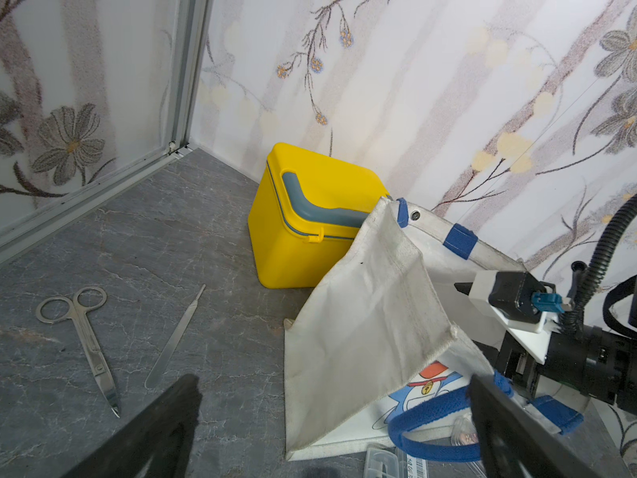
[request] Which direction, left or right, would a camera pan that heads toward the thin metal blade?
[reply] Left.
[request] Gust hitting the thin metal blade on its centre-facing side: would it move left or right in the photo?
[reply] Left.
